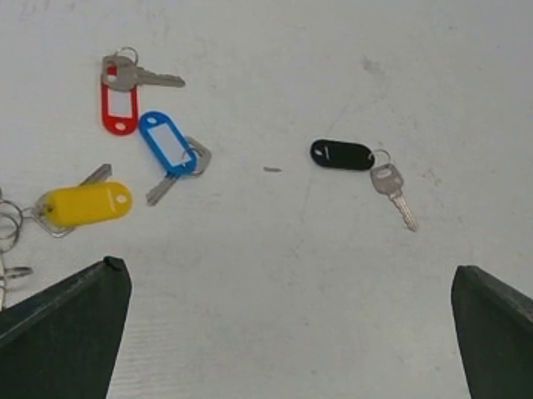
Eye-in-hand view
Prompt: Should a hand pushing the yellow key @ <99, 201> toward the gripper rest on its right side, camera's view?
Response: No.

Prompt: Would nudging the black-tagged key @ <337, 155> rightward in the camera's view give it more room from the blue-tagged key @ <169, 146>?
Response: Yes.

Prompt: Which side of the black-tagged key @ <337, 155>, left or right from the camera's view, is farther from the blue-tagged key @ <169, 146> for a hand to reach in?
Response: Right.

Prompt: Compared with panning right, does panning the camera left carry more or less chance of the yellow key @ <99, 201> blocking the middle of the view?
Response: More.

